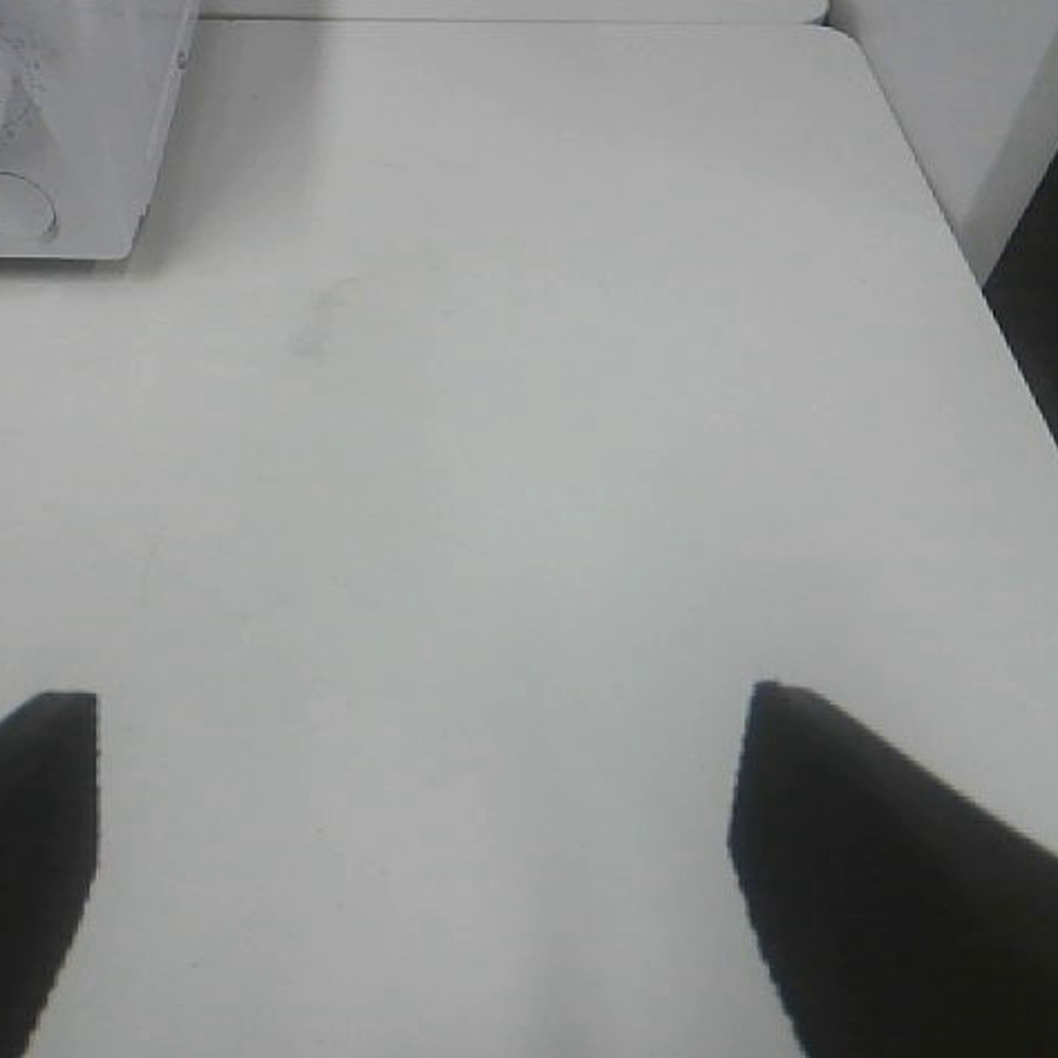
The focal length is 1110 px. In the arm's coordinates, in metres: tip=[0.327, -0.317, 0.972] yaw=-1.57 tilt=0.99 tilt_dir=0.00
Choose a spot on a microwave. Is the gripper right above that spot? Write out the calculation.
Microwave: at (41, 119)
Where the gripper would land: below the image
Offset right in the image ≈ -0.145 m
Offset up in the image ≈ 0.339 m
Image right, in the arm's axes = (cos(yaw), sin(yaw)) = (cos(-1.57), sin(-1.57)) = (0.001, -1.000)
Image up, in the arm's axes = (-sin(yaw), cos(yaw)) = (1.000, 0.001)
Move = offset right × image right + offset up × image up = -0.145 × (0.001, -1.000) + 0.339 × (1.000, 0.001) = (0.339, 0.145) m
Target = tip + move = (0.327, -0.317) + (0.339, 0.145) = (0.666, -0.172) m
Length of the move = √(0.339² + 0.145²) = 0.369 m
Lined up (within 0.02 m)? 0.369 ≥ 0.02, so no
